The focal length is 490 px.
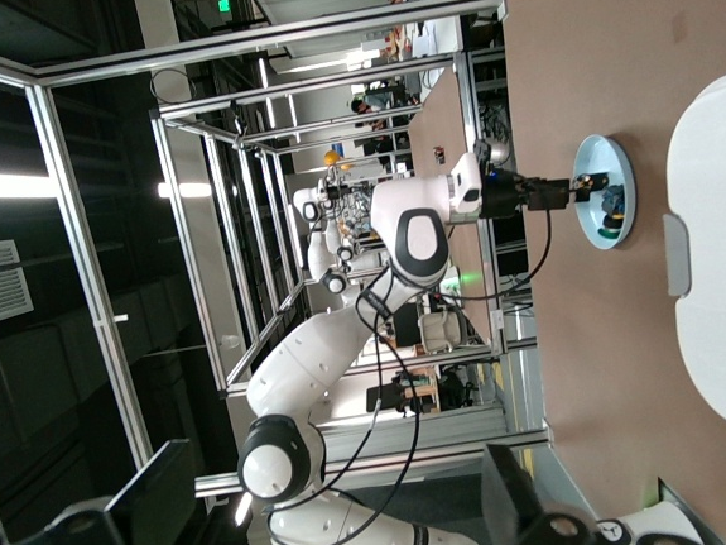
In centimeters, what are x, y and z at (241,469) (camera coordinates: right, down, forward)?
(-16.5, 26.9, 66.6)

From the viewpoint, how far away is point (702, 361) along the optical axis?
0.356 metres

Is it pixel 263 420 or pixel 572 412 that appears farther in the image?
pixel 572 412

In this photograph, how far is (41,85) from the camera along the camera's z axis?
47.94 inches

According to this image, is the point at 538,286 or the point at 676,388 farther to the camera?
the point at 538,286

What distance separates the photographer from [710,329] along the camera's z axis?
341 mm

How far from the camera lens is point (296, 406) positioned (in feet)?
2.289

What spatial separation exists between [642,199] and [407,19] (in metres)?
0.762

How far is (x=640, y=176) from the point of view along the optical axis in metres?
0.681

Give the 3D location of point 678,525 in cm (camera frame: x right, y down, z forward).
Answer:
(45.0, 36.1, 67.6)

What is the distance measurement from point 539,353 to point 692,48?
935 mm

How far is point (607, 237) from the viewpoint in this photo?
0.752 m

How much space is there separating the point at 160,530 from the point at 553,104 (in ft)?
3.316

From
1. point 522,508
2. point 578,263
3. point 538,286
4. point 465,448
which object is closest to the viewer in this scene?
point 522,508

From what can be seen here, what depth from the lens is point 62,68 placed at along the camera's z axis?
120.9 cm

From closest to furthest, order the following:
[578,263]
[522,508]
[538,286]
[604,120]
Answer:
[522,508] → [604,120] → [578,263] → [538,286]

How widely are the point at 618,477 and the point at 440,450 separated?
52.9cm

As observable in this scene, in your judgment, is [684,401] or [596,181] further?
[596,181]

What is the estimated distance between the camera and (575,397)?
1104 millimetres

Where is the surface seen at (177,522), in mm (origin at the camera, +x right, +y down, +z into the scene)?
(-52, 70, 137)

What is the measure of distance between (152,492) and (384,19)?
1.240 metres

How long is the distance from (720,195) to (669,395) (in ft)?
1.626

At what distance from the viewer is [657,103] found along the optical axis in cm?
61.3
